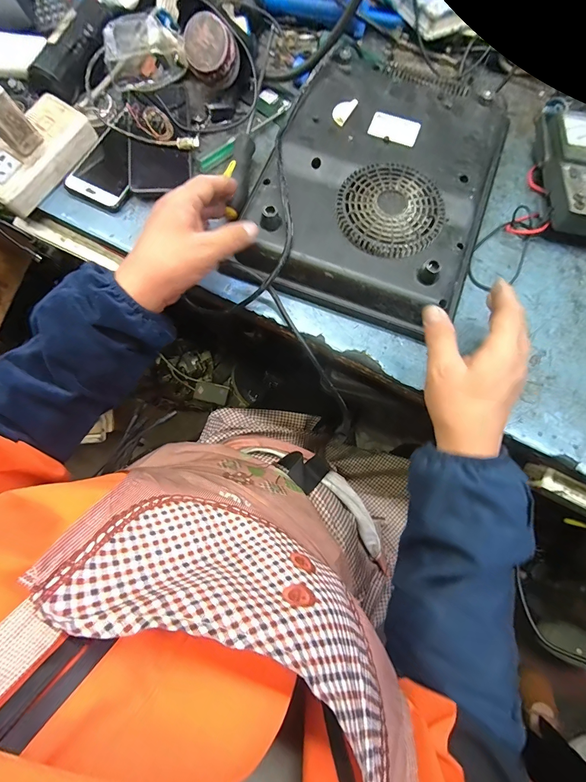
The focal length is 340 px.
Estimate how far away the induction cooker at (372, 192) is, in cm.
40.5
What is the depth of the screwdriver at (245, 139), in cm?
43.3
